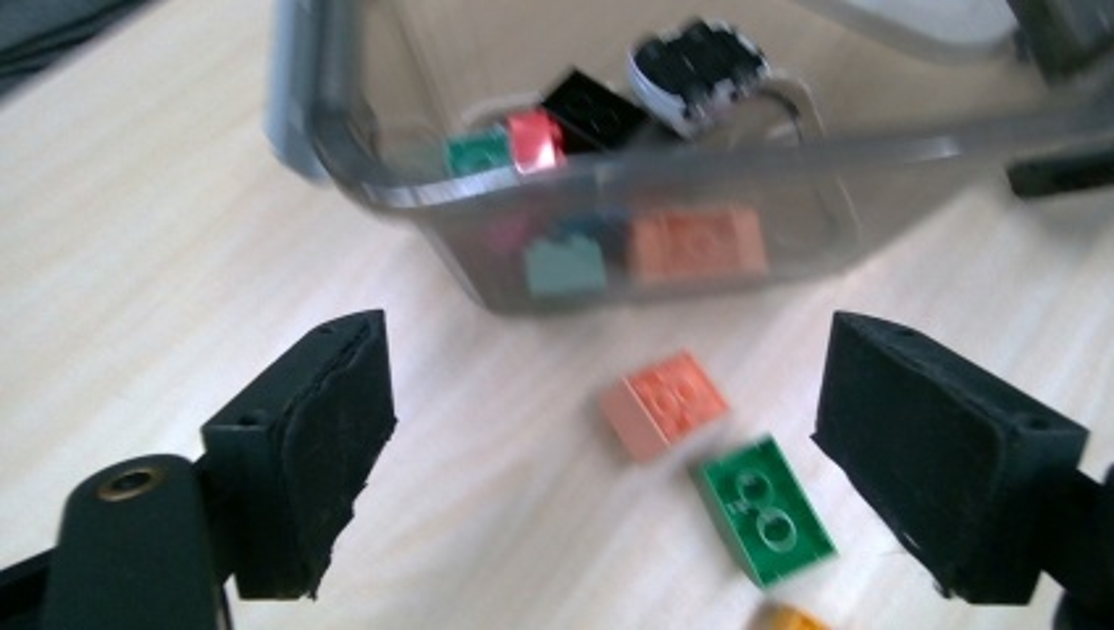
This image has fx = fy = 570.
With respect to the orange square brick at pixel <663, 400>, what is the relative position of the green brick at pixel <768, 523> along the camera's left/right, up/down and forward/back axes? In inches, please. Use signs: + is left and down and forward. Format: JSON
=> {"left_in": -2, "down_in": 2, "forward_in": -1}
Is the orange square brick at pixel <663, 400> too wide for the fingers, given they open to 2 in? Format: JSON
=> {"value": false}
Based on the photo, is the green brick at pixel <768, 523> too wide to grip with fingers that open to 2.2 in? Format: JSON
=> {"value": false}
